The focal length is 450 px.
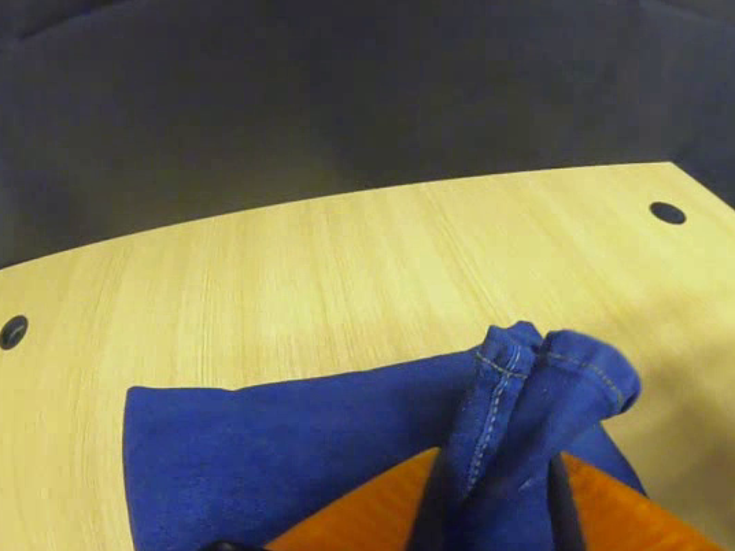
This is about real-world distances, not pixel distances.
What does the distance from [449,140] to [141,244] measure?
0.445 m

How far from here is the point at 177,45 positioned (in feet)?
1.198

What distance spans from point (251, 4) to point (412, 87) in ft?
0.683

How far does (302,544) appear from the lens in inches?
3.48

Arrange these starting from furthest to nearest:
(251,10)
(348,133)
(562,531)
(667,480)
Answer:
1. (348,133)
2. (251,10)
3. (667,480)
4. (562,531)

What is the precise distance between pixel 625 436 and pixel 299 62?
503mm

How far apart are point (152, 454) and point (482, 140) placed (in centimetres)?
53.0

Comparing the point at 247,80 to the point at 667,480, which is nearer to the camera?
the point at 667,480

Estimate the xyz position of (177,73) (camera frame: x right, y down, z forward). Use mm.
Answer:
(-222, -233, 393)

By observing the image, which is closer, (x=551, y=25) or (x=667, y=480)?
(x=667, y=480)

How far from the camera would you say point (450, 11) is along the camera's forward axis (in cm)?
36.1

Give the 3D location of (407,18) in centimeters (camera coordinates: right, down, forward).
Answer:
(1.8, -28.5, 36.5)

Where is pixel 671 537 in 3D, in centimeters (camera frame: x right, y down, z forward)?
(6.6, 7.5, 6.9)

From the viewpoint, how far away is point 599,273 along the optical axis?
43.4cm

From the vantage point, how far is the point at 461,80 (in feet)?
1.436

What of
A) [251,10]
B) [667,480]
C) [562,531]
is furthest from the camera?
[251,10]

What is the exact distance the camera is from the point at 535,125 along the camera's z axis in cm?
51.2

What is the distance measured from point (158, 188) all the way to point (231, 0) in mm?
277

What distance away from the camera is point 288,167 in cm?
53.6

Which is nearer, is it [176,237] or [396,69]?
[396,69]

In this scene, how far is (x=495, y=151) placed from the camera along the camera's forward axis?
21.46 inches

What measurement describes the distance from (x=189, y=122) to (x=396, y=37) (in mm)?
249

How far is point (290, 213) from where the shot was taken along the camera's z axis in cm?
56.9
